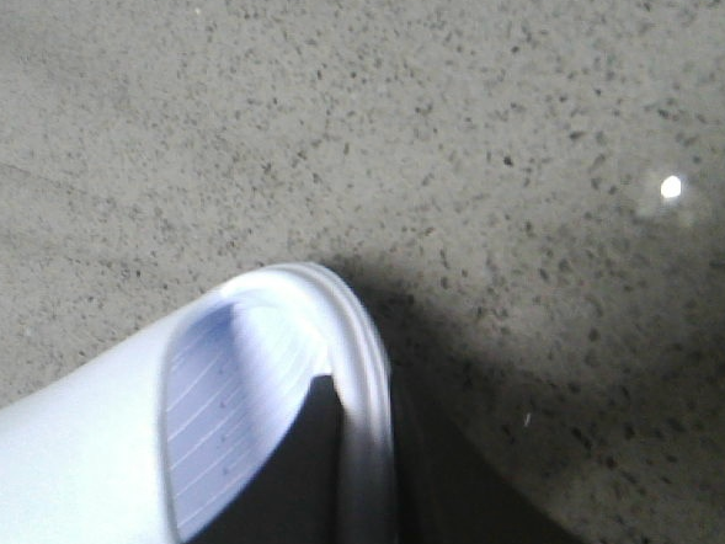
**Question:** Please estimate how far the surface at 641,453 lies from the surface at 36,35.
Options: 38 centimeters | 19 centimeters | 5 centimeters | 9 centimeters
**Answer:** 38 centimeters

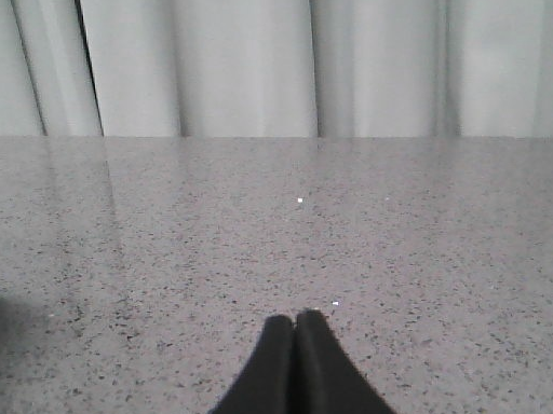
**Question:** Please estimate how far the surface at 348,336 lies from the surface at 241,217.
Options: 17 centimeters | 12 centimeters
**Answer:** 17 centimeters

